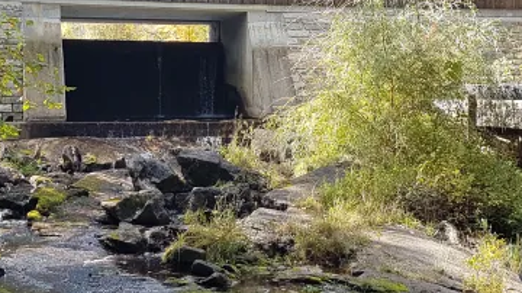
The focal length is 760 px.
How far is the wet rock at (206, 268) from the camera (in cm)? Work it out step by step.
Opposite edges: (191, 264), (220, 271)
Physical size ≈ 25.3 cm
Apparent size = √((220 − 191)² + (271 − 264)²) = 30 px
Depth = focal length × physical size / apparent size = 760 × 25.3 / 30 = 640.9 cm
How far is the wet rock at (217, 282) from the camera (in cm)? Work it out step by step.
Opposite edges: (198, 278), (232, 285)
Physical size ≈ 27.9 cm
Apparent size = √((232 − 198)² + (285 − 278)²) = 35 px
Depth = focal length × physical size / apparent size = 760 × 27.9 / 35 = 605.8 cm
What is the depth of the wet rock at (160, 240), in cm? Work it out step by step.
Opposite edges: (146, 231), (178, 231)
Physical size ≈ 32.3 cm
Apparent size = 178 − 146 = 32 px
Depth = focal length × physical size / apparent size = 760 × 32.3 / 32 = 767.1 cm
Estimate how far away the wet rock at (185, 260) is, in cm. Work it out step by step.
Opposite edges: (164, 257), (206, 257)
Physical size ≈ 37.2 cm
Apparent size = 206 − 164 = 42 px
Depth = focal length × physical size / apparent size = 760 × 37.2 / 42 = 673.1 cm
